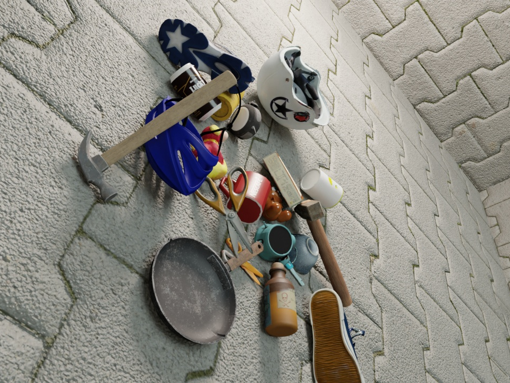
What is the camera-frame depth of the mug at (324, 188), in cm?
144.7
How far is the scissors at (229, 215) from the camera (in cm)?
103.2
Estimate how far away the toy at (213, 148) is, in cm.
112.4
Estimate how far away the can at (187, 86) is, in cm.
117.8
